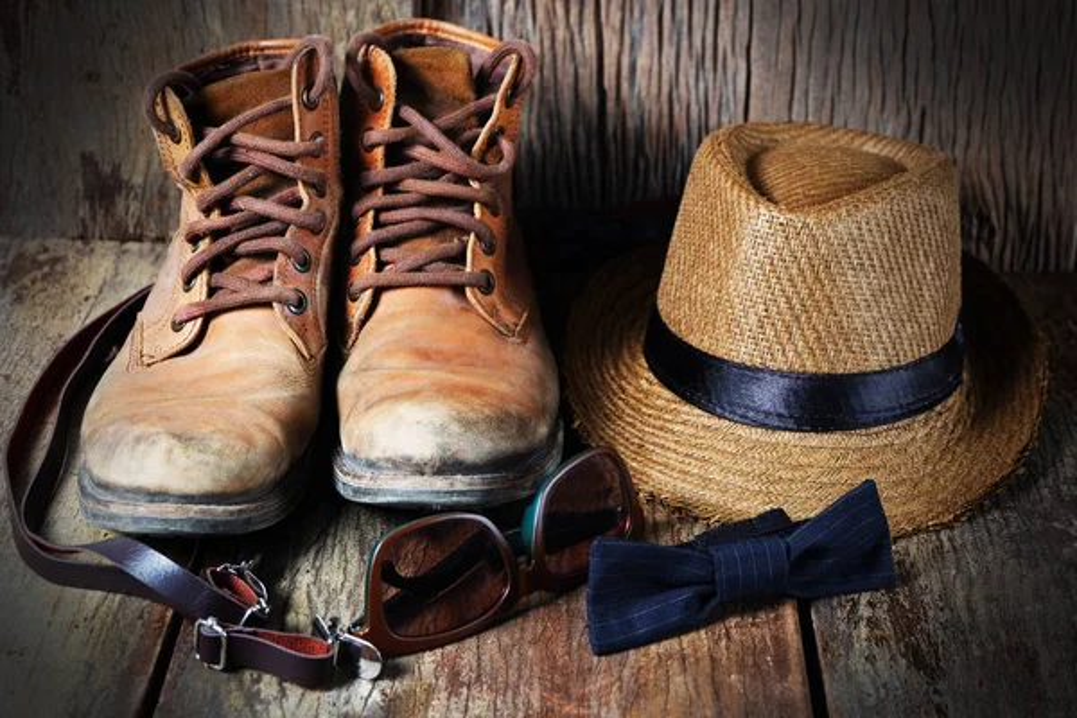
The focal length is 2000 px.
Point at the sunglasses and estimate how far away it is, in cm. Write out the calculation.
Position in the image: (483, 564)
Endpoints: (332, 643), (630, 485)
Span in the image = √((630 − 332)² + (643 − 485)²) = 337 px
True span ≈ 14.7 cm
Distance = focal length × true span ÷ span in the image = 2000 × 14.7 ÷ 337 = 87.2 cm
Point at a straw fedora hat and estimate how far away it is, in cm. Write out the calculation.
Position in the image: (810, 336)
Endpoints: (569, 325), (1043, 347)
Span in the image = √((1043 − 569)² + (347 − 325)²) = 475 px
True span ≈ 22.0 cm
Distance = focal length × true span ÷ span in the image = 2000 × 22.0 ÷ 475 = 92.6 cm
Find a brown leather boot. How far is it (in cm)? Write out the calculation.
Position in the image: (227, 300)
Endpoints: (180, 530), (280, 42)
Span in the image = √((280 − 180)² + (530 − 42)²) = 498 px
True span ≈ 23.4 cm
Distance = focal length × true span ÷ span in the image = 2000 × 23.4 ÷ 498 = 94.0 cm
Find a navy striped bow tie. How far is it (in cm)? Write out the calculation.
Position in the image: (735, 568)
Endpoints: (587, 607), (889, 532)
Span in the image = √((889 − 587)² + (607 − 532)²) = 311 px
True span ≈ 13.4 cm
Distance = focal length × true span ÷ span in the image = 2000 × 13.4 ÷ 311 = 86.2 cm
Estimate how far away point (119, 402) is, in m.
0.918
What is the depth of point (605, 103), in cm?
112.4
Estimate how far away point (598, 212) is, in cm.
113.7
